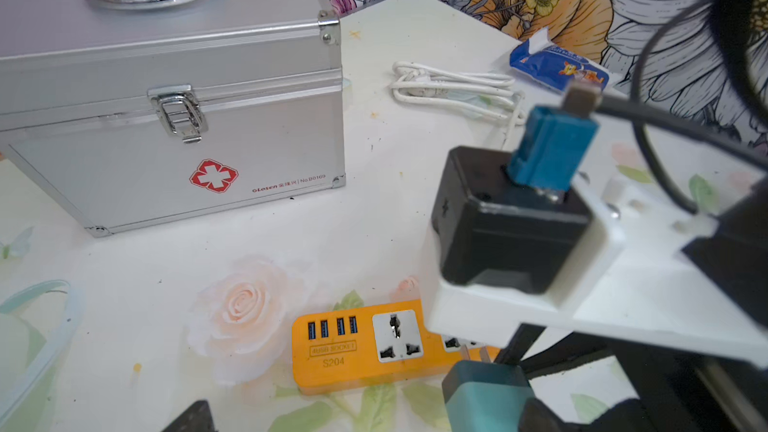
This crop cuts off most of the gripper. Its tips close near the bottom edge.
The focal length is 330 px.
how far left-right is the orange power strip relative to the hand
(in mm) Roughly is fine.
6 millimeters to the left
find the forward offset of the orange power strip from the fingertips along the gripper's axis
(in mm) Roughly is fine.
118 millimeters
